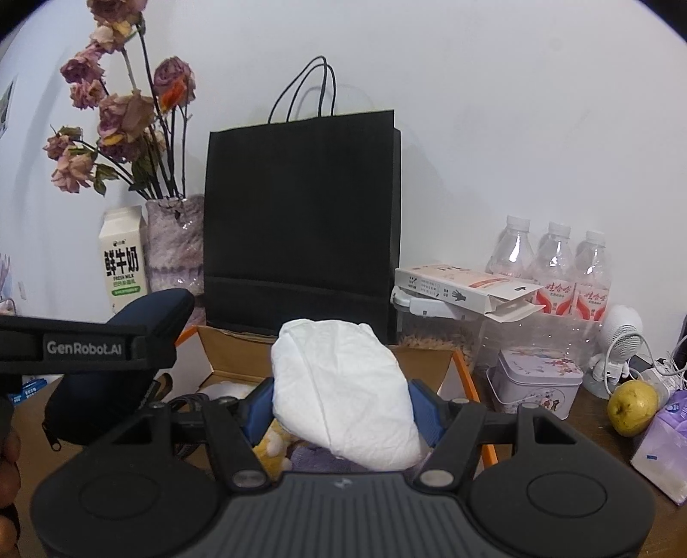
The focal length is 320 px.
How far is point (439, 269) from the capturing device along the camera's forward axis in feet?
1.255

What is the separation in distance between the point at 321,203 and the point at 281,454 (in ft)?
0.842

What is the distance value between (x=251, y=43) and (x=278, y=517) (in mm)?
611

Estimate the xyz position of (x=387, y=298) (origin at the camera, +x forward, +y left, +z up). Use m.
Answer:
(0.345, -0.046, 0.011)

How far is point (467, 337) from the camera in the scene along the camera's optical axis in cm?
34.8

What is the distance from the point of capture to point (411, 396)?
0.134 meters

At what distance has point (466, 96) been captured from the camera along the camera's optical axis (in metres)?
0.343

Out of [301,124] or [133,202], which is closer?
[301,124]

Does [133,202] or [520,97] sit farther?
[133,202]

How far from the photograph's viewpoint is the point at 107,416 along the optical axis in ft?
0.372

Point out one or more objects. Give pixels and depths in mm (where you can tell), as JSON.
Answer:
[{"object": "yellow-green pear", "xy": [631, 408]}, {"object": "white glove box", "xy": [464, 288], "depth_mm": 307}, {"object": "floral tin", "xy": [537, 386], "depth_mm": 306}, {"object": "black paper bag", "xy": [301, 215], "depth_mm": 350}]

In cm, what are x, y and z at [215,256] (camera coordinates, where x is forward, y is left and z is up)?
(39.8, 17.2, 7.0)

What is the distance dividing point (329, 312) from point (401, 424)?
0.257m

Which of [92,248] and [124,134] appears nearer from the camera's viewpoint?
[124,134]

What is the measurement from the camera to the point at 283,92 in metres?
0.406

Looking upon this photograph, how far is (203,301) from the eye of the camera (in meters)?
0.450

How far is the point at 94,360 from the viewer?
0.093m

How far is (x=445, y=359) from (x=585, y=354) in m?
0.232
